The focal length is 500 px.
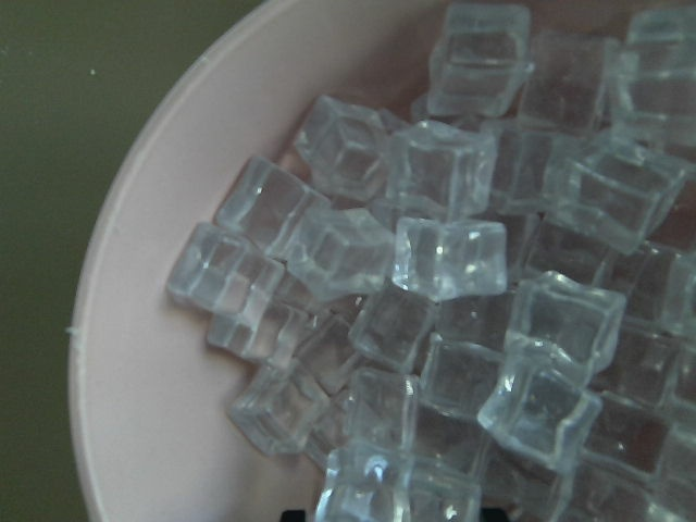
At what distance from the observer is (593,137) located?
13.0cm

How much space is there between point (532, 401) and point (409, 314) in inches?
1.58

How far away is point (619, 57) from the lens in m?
0.125

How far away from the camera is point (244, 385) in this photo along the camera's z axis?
165 mm

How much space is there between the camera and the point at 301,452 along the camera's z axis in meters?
0.162

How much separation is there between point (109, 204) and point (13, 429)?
0.164 meters

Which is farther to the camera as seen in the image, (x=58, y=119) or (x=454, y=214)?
(x=58, y=119)

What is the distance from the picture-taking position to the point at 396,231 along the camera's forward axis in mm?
146

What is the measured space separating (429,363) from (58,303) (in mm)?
168

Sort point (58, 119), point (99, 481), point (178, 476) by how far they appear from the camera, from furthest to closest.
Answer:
point (58, 119) > point (178, 476) > point (99, 481)

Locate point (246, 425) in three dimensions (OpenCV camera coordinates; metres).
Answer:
(-0.033, 0.053, 0.161)

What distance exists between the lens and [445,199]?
5.43 inches

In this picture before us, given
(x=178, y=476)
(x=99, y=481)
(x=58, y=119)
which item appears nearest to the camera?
(x=99, y=481)

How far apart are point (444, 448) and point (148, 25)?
0.211 meters

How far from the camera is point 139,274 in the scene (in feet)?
0.427

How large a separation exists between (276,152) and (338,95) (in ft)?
0.082

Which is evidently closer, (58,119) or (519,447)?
(519,447)

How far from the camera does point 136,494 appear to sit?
5.05 inches

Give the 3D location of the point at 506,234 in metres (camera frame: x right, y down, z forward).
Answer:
(0.043, -0.007, 0.138)

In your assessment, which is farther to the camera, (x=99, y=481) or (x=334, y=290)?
(x=334, y=290)

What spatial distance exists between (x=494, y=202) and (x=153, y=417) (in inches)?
4.35

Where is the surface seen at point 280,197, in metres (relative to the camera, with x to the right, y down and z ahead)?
(-0.021, -0.019, 0.150)

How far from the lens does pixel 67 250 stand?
0.220 m
